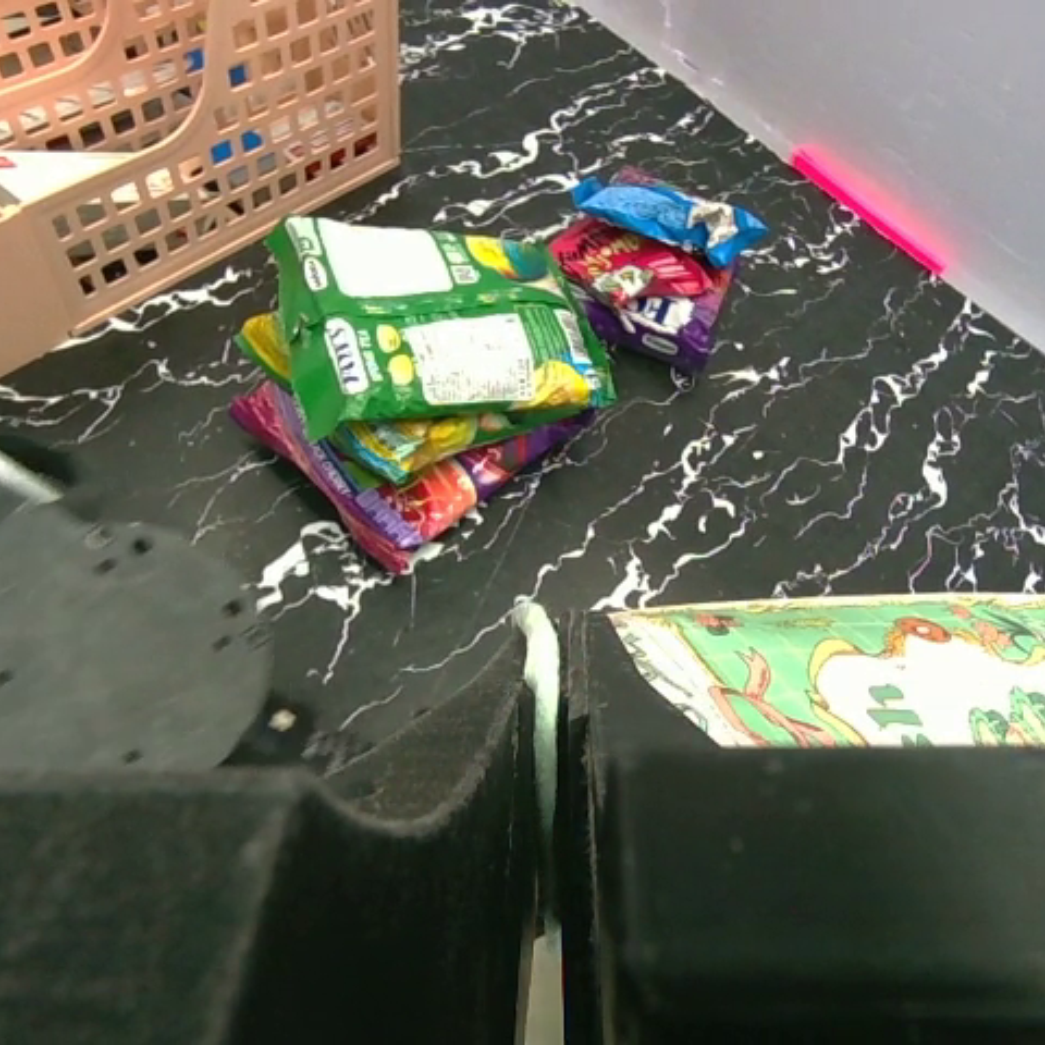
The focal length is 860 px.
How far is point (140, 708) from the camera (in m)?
0.160
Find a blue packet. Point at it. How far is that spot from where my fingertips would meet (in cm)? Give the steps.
Where the fingertips would meet: pixel (560, 627), depth ≈ 14.9 cm
Blue packet: pixel (719, 229), depth ≈ 52.2 cm
Ahead = object depth - fingertip depth = 52.2 - 14.9 = 37.3 cm
Right of the fingertips ≈ 7.7 cm
Down from the fingertips ≈ -20.1 cm
Total distance = √(ahead² + right² + down²) = √(37.3² + 7.7² + (-20.1)²) = 43.1 cm
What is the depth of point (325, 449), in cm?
44.6
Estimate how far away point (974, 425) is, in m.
0.588
